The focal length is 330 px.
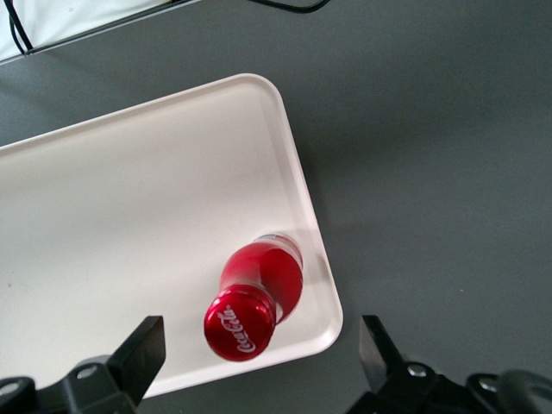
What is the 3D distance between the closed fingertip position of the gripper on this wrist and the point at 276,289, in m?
0.02

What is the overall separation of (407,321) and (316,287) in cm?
8.9

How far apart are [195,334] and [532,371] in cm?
31.0

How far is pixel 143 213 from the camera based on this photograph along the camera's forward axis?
315 millimetres

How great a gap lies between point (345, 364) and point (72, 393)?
26.4 centimetres

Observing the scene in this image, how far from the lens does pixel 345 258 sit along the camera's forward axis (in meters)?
0.31

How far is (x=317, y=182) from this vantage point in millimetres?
309

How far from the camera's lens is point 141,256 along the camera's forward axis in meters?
0.32

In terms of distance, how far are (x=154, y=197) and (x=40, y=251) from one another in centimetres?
12.5

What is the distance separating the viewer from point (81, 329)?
1.040 feet

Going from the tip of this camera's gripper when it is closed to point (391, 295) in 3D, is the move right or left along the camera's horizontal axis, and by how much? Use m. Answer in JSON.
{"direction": "right", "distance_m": 0.112}

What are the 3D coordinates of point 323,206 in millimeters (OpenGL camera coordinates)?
(41, 1, -309)

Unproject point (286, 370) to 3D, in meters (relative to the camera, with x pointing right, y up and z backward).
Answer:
(0.006, -0.152, -0.308)

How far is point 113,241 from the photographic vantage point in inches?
12.46

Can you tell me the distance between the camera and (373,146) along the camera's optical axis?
12.12 inches

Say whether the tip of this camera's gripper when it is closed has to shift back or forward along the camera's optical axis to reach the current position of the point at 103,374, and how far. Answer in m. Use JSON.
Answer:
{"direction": "back", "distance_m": 0.054}

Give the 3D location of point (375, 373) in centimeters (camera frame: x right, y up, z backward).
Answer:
(3.3, -5.7, -11.3)

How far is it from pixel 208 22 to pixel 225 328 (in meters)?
0.29

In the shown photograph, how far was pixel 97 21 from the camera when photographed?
0.32 metres

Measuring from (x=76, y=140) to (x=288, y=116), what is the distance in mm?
206

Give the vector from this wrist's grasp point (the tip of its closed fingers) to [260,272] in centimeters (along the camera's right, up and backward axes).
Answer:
(0.0, 2.1, -0.9)

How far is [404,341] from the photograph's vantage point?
30.4 centimetres
